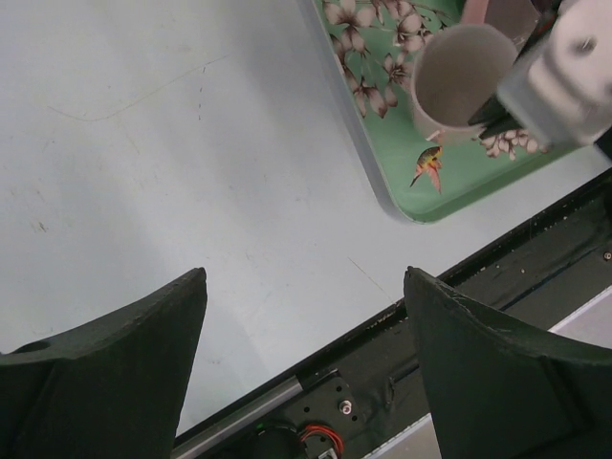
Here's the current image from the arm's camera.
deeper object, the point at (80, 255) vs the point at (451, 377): the point at (80, 255)
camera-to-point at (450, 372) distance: 4.0in
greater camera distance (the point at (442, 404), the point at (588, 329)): the point at (588, 329)
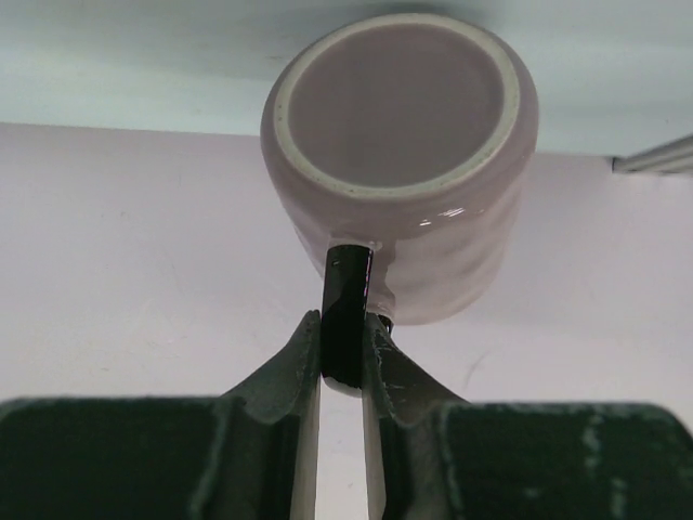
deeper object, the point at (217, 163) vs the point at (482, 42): the point at (217, 163)
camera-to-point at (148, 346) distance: 18.3in
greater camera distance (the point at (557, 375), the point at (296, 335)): the point at (557, 375)
